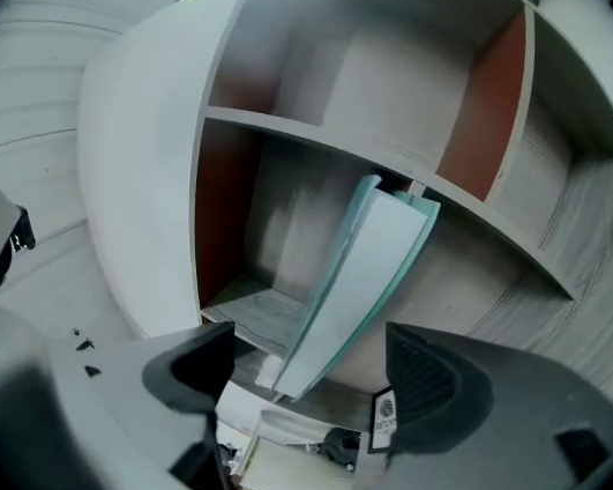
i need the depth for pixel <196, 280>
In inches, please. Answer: About 9.6 in from the camera.
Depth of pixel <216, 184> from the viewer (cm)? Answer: About 20.5 cm from the camera.
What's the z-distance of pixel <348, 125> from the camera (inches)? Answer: The depth is 8.4 in.
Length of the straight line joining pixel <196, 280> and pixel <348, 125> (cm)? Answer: Around 32.2 cm, point to point.
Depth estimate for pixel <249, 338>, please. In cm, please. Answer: I'd say 26.7 cm.
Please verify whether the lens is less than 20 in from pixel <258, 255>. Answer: Yep.
